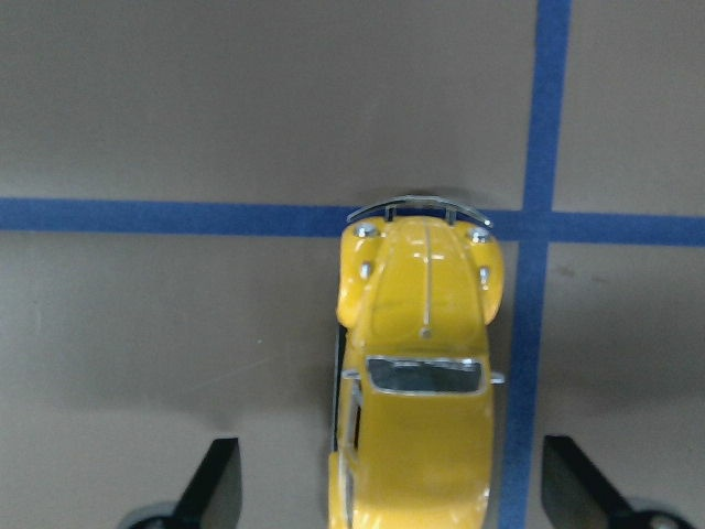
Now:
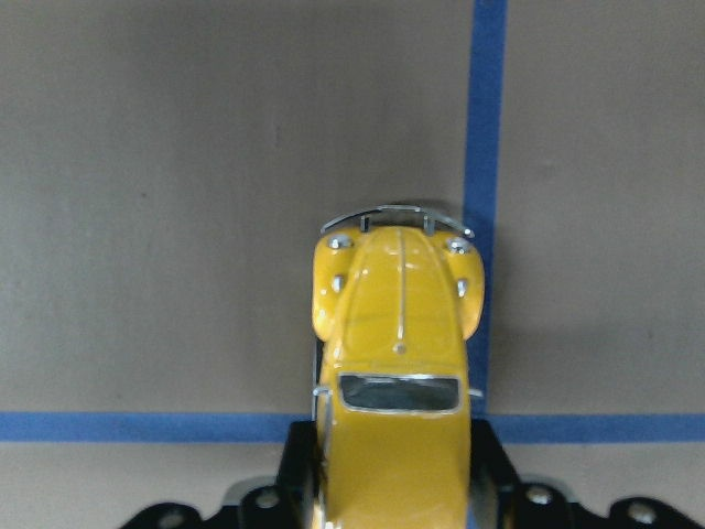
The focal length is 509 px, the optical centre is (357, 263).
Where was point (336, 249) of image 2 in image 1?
moved
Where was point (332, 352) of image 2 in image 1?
moved
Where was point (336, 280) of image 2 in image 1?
moved
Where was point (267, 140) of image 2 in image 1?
out of view
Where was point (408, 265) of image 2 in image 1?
moved
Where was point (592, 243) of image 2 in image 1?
out of view
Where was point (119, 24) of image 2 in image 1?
out of view
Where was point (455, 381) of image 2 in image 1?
moved
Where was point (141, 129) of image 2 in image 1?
out of view
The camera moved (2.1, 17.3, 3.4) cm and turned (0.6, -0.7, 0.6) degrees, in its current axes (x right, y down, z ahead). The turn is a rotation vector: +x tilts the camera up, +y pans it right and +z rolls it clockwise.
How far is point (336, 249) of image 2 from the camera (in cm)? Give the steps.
Same point in image 1: it moved, so can't triangulate
Depth ≈ 14.2 cm
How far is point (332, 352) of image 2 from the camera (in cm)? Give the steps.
Same point in image 1: it moved, so can't triangulate
Depth ≈ 13.2 cm
